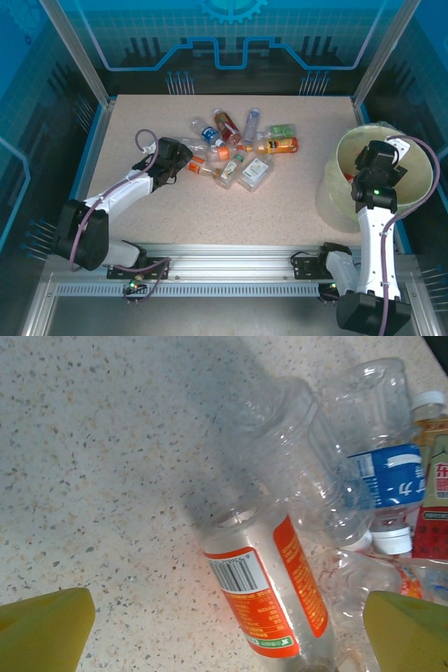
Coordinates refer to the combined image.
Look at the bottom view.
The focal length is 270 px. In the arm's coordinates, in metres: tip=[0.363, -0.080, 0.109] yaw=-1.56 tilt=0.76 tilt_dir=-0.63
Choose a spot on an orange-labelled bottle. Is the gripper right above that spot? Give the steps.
Orange-labelled bottle: pixel (269, 595)
Going straight down, the gripper lands at: (155, 571)
Error right in the picture ≈ 0.048 m
Error up in the picture ≈ -0.010 m
Picture right, in the arm's axes = (cos(yaw), sin(yaw)) = (cos(-1.56), sin(-1.56)) = (0.011, -1.000)
Picture up, in the arm's axes = (-sin(yaw), cos(yaw)) = (1.000, 0.011)
Move = error right · picture right + error up · picture up = 0.048 · (0.011, -1.000) + (-0.010) · (1.000, 0.011) = (-0.009, -0.048) m
New position = tip + move = (0.363, -0.080) + (-0.009, -0.048) = (0.354, -0.128) m
Length of the move = √((-0.009)² + (-0.048)²) = 0.049 m
Lined up (within 0.02 m)? 0.049 ≥ 0.02, so no
